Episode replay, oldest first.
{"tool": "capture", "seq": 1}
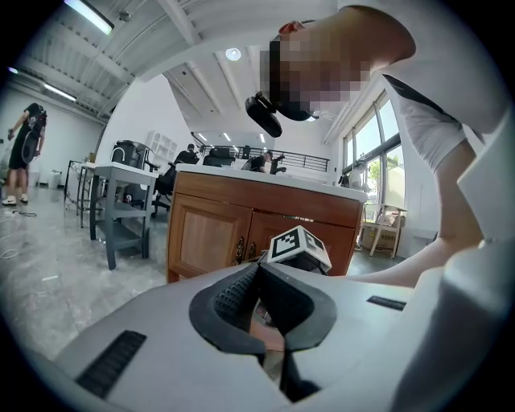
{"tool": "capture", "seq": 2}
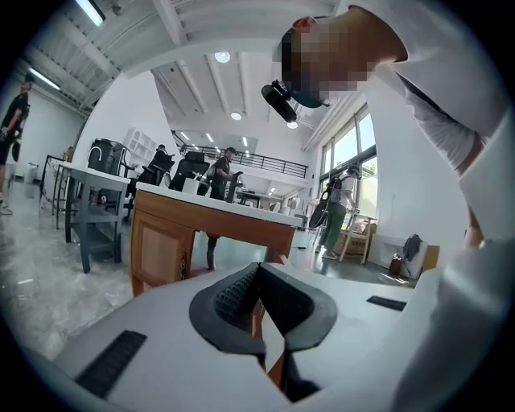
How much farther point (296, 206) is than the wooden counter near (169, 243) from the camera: 20.9 feet.
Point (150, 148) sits 9.5 feet from the camera.
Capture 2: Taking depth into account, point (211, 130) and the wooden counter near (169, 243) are 27.2 feet apart.
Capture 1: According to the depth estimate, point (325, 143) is 19.9 feet from the camera.
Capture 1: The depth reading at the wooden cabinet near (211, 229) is 1.1 feet.
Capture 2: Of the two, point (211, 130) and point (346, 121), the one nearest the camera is point (346, 121).
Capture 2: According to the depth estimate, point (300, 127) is 20.0 feet from the camera.
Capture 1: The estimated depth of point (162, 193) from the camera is 4.8 feet.
